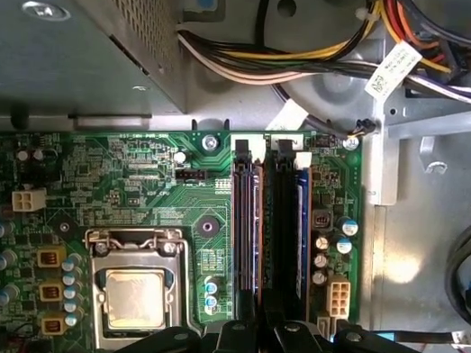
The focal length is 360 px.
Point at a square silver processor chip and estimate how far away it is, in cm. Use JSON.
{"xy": [134, 291], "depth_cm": 18.5}
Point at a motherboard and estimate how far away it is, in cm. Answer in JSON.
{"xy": [90, 241], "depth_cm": 18.4}
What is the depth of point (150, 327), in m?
0.19
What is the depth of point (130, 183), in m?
0.18
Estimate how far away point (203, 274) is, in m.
0.19
